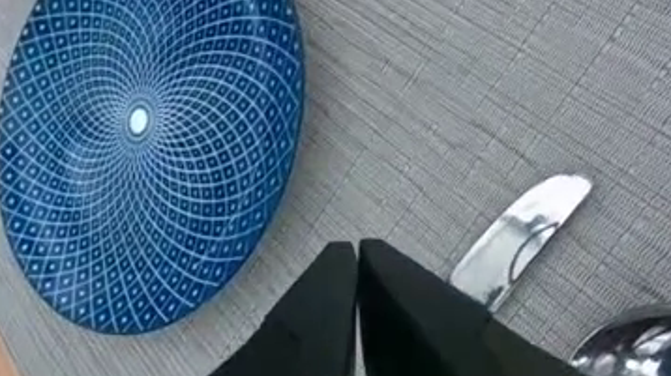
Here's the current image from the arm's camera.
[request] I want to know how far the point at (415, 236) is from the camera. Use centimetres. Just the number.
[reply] 23.7
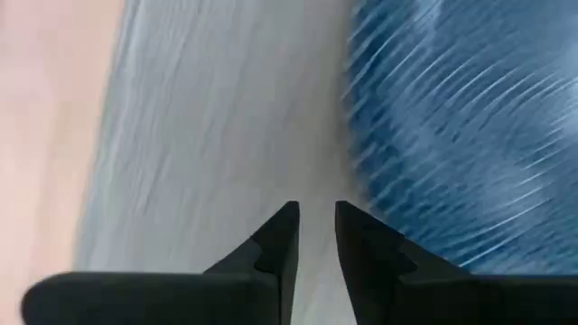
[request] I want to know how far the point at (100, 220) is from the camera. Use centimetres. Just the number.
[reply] 11.7
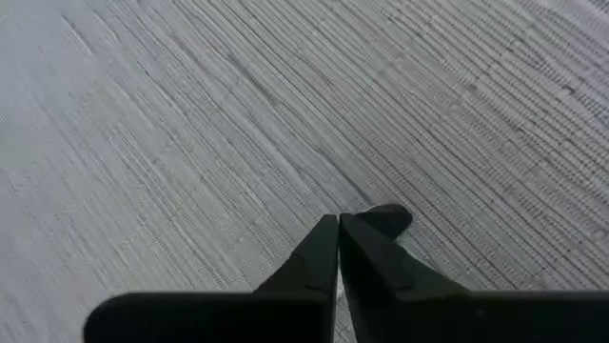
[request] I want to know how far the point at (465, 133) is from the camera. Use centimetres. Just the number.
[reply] 9.7
